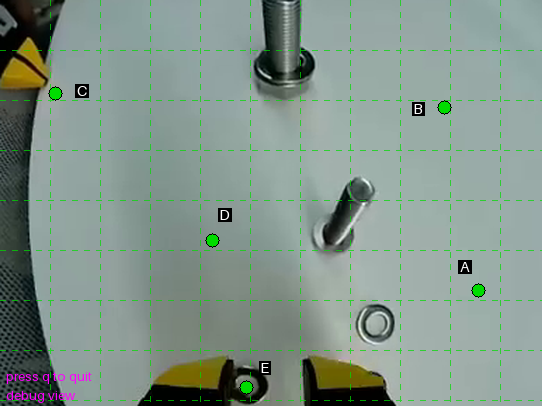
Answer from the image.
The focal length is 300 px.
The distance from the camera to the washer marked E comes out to 119 millimetres.
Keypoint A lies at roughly 132 millimetres from the camera.
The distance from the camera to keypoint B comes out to 177 millimetres.
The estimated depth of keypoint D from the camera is 146 millimetres.
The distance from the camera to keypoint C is 199 millimetres.
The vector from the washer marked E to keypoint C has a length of 271 millimetres.
